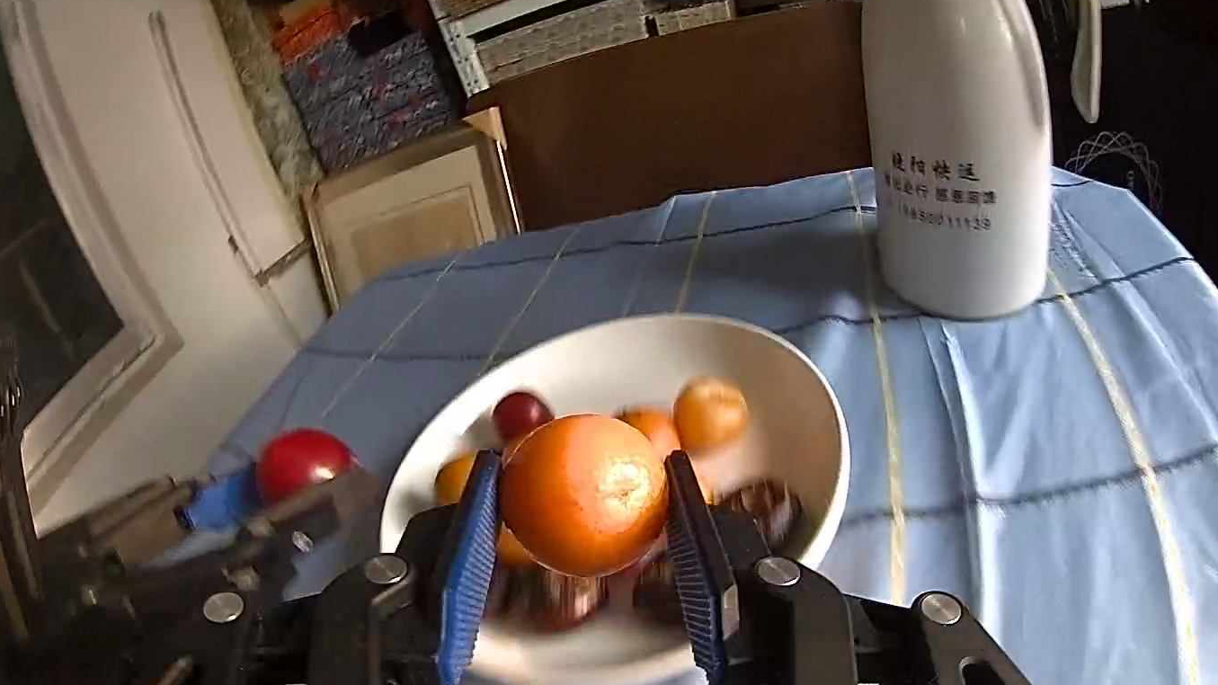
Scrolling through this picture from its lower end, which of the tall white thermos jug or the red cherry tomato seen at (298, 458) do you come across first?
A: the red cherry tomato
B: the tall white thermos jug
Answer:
A: the red cherry tomato
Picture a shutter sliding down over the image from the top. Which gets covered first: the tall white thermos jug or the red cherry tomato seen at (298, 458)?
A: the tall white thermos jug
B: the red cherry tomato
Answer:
A: the tall white thermos jug
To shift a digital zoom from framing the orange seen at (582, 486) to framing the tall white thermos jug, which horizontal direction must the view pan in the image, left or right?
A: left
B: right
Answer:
B: right
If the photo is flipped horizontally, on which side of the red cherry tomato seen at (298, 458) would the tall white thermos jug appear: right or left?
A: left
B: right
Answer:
A: left
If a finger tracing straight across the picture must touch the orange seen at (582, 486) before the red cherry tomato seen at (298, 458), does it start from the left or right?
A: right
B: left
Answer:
A: right
